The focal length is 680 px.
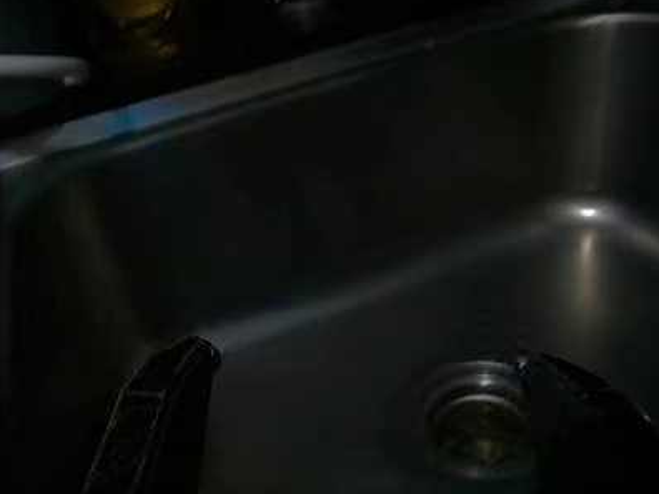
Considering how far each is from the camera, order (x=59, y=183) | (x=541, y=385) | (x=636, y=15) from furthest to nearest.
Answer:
(x=636, y=15), (x=59, y=183), (x=541, y=385)

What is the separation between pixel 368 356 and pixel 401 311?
0.05 m

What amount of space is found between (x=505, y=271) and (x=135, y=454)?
1.705ft

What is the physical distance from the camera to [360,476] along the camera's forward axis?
1.446 feet

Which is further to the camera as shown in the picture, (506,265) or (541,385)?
(506,265)

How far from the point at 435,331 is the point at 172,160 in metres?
0.24

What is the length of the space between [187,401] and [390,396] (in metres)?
0.41

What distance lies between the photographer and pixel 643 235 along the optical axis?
1.843 feet

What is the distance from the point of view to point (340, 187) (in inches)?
20.28

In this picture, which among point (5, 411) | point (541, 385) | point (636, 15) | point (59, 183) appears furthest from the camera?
point (636, 15)

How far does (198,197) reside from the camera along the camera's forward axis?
472mm

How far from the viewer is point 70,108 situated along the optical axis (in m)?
0.45

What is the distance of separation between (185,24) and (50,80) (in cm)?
12.6

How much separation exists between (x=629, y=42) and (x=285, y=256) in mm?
316

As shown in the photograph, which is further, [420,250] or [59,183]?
[420,250]

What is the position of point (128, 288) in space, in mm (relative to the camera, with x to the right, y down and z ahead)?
(-139, 29, 459)

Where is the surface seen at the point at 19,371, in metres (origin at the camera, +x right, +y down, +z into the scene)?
(-0.127, 0.051, 0.269)

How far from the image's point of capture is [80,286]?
0.42m

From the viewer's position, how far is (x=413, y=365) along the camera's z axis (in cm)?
50.9

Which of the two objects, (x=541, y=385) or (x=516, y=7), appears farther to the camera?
(x=516, y=7)

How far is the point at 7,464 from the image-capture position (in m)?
0.21

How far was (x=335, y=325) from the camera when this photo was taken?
0.54 m

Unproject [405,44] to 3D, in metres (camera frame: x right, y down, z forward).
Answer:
(0.055, -0.150, 0.503)
